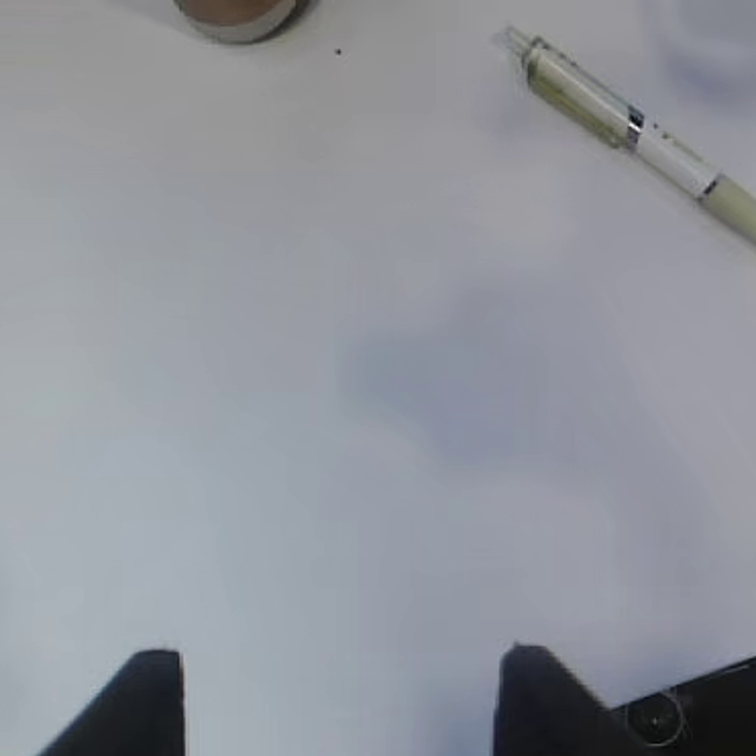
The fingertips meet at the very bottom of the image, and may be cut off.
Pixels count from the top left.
[request] For alignment with the pen holder located at (229, 29), how should the TCP move across and up or down in its own frame?
Options: left: 3.7 centimetres, then up: 8.6 centimetres | right: 3.7 centimetres, then up: 8.6 centimetres | left: 3.7 centimetres, then down: 8.6 centimetres | right: 3.7 centimetres, then down: 8.6 centimetres
[reply] left: 3.7 centimetres, then up: 8.6 centimetres
[request] How much more must the gripper move forward for its fingers to be level with the pen holder located at (229, 29)?
Options: 92.3 centimetres | 29.0 centimetres | 51.7 centimetres | 164.6 centimetres
[reply] 29.0 centimetres
